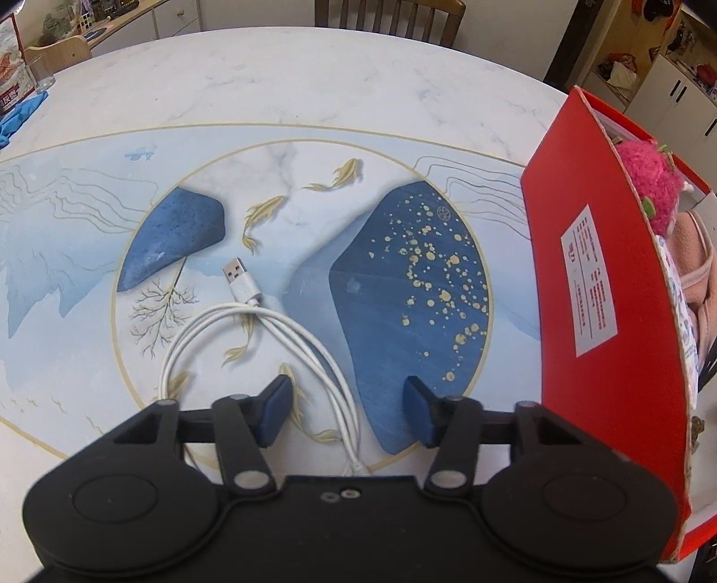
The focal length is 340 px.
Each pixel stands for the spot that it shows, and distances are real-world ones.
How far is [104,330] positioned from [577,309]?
0.921 feet

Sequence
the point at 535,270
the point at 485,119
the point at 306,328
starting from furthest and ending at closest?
the point at 485,119
the point at 535,270
the point at 306,328

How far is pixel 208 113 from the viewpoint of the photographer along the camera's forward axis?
0.263 m

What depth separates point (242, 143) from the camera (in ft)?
0.799

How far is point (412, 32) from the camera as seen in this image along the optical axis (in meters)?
0.781

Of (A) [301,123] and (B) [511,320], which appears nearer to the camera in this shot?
(B) [511,320]

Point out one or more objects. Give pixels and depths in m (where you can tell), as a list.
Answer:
- red box [596,287]: 0.139 m
- white cable [245,287]
- pink doll [645,180]
- blue-patterned tabletop [314,90]: 0.289 m

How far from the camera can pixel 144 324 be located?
0.171 m

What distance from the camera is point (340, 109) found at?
0.900 ft

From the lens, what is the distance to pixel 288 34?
366mm

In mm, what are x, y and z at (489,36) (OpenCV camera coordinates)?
(470, -917, 794)

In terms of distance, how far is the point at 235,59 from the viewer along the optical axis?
320mm

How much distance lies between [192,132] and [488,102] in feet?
1.068

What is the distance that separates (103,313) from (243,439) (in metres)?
0.165

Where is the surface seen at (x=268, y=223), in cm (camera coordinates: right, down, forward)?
(-5.5, -5.3, 20.9)

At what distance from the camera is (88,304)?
0.172 metres

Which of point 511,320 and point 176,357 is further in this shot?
point 511,320

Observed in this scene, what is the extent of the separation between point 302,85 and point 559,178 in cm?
26.3
